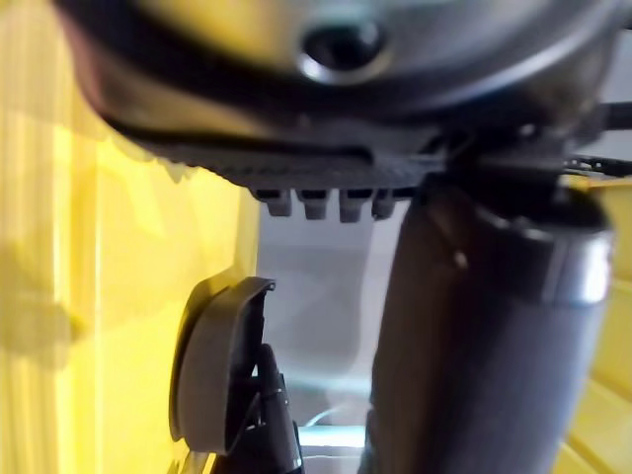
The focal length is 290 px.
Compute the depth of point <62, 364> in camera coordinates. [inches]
4.4 in
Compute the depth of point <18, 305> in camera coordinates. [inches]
4.0 in
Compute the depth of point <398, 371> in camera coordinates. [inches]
2.6 in
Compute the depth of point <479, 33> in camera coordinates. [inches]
1.5 in
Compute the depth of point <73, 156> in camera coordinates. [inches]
4.2 in
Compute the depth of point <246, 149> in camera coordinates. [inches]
2.1 in
